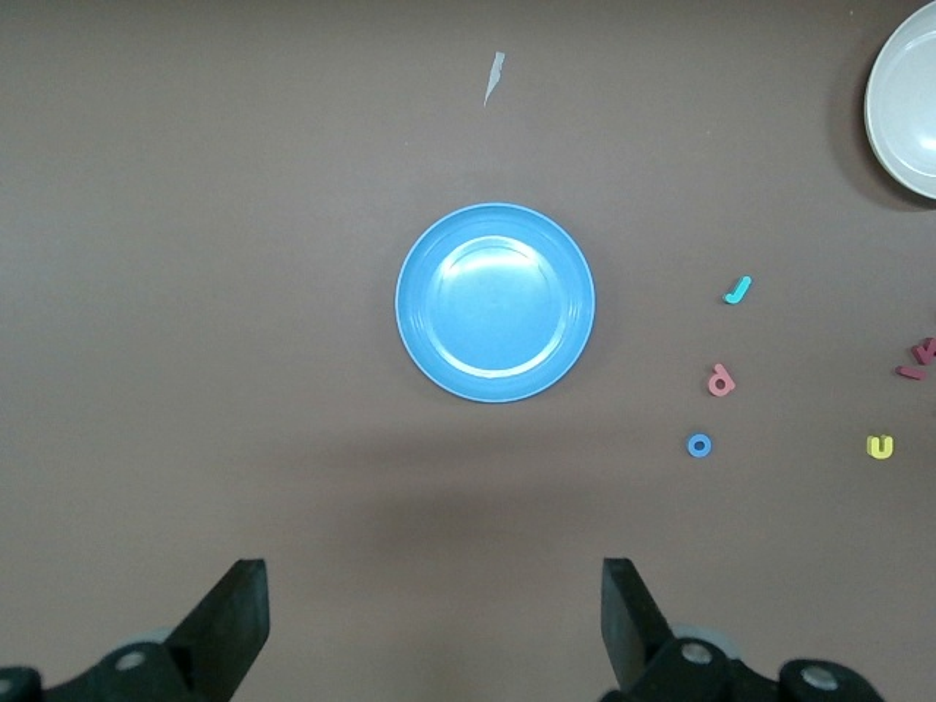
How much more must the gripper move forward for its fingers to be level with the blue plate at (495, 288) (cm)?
42.8 centimeters
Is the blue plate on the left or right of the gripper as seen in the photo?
right
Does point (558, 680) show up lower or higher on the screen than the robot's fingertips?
lower
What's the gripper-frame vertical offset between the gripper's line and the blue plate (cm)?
up: 9.5 centimeters
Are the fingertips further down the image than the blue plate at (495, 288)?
yes
